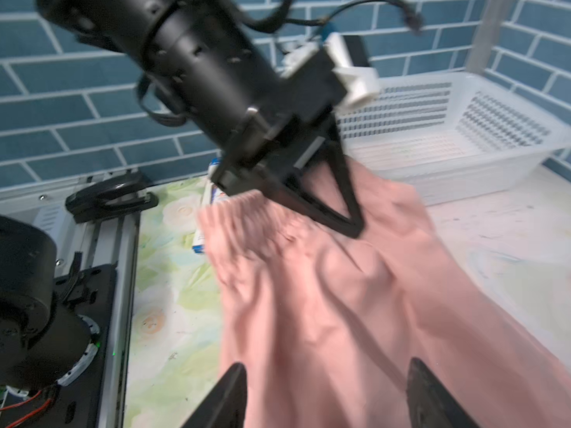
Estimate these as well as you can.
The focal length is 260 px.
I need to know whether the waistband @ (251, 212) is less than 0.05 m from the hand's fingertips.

Nope

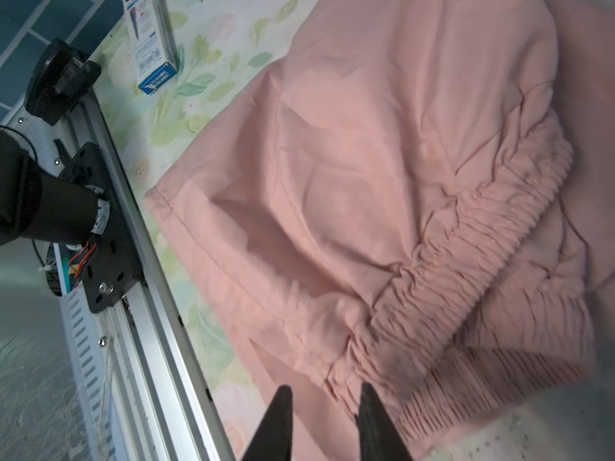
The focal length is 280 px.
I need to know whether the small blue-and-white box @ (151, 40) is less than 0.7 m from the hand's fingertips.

Yep

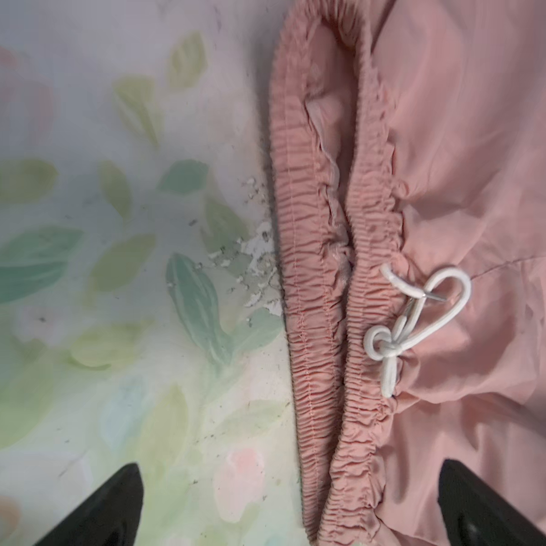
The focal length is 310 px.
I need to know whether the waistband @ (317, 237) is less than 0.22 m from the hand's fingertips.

Yep

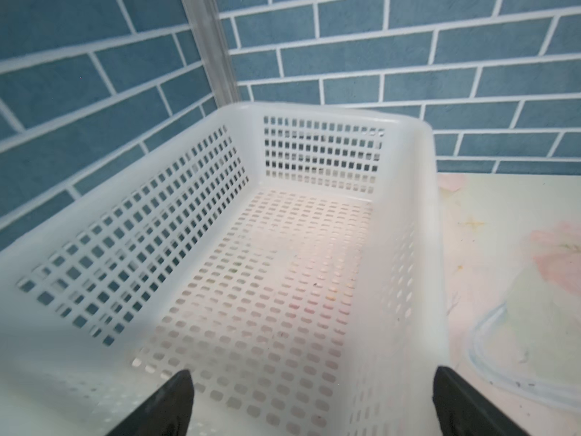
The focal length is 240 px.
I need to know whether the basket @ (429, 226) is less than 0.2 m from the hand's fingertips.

Yep

